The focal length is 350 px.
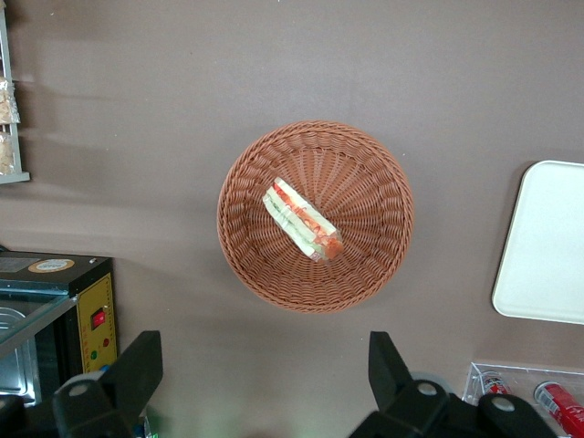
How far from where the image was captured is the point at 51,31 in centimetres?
52.8

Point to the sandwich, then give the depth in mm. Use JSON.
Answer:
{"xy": [303, 221], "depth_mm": 484}

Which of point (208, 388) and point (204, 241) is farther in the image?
point (208, 388)

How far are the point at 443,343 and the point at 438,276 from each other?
128mm

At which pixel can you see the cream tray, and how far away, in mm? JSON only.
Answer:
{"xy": [547, 245], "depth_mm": 583}

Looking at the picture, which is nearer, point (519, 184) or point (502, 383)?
point (519, 184)

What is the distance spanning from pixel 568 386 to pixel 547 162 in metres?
0.41

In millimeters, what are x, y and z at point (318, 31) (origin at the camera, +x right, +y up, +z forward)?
(35, 284, 519)

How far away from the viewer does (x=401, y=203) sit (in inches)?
20.83

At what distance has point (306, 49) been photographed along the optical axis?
525 mm

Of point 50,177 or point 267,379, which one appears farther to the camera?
point 267,379

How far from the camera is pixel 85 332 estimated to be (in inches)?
20.73

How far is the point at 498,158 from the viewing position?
0.56 meters

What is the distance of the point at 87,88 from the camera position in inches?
21.44

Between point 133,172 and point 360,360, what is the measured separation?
510mm

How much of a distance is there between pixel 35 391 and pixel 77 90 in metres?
0.47

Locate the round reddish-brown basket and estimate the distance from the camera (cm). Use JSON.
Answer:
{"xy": [364, 182], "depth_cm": 55.7}

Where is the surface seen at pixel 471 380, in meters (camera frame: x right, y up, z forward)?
(0.322, -0.284, 0.640)

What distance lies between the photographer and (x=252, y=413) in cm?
67.0

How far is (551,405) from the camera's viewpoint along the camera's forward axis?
609 millimetres
